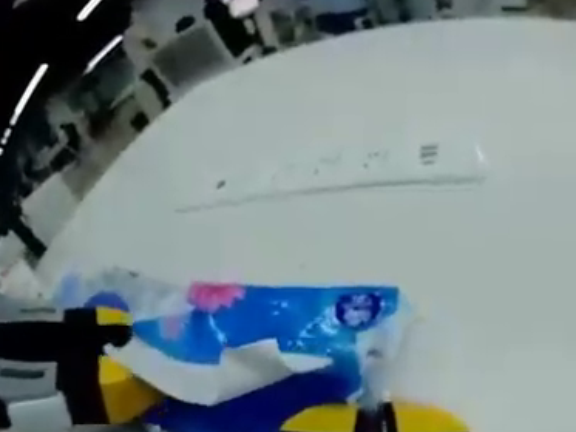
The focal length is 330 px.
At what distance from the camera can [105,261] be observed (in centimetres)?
34.7

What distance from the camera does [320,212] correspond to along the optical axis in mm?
232

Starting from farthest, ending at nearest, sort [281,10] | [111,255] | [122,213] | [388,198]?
1. [281,10]
2. [122,213]
3. [111,255]
4. [388,198]

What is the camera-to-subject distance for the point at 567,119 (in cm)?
19.8

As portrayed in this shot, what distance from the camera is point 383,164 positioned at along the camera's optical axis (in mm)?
243

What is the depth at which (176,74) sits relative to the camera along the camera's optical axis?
1788mm

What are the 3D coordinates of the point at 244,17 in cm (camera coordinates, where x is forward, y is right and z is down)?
(279.9, -53.9, -194.2)

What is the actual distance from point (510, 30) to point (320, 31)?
1989 millimetres

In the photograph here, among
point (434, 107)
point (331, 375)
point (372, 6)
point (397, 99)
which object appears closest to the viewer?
point (331, 375)

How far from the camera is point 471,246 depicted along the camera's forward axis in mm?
157

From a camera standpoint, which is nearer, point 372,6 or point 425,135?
point 425,135

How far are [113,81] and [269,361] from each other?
507.4 centimetres

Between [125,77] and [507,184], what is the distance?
4982 millimetres

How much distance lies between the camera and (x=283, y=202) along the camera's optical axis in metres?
0.260

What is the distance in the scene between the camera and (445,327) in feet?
0.433

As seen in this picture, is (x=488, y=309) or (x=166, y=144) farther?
(x=166, y=144)

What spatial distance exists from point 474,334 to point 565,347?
45 mm

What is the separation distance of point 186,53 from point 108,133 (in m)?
3.320

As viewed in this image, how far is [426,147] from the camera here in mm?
238

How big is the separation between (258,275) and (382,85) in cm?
28.0

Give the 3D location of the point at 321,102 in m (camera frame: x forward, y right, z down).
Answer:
(0.390, 0.036, -0.141)

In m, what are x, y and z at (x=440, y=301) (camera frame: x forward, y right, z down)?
(0.143, 0.074, 0.041)

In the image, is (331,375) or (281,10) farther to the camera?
(281,10)
